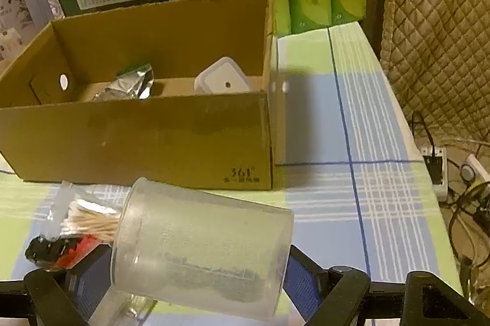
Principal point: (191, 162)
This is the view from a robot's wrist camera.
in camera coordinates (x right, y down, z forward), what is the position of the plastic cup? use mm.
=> -2, 30, 128
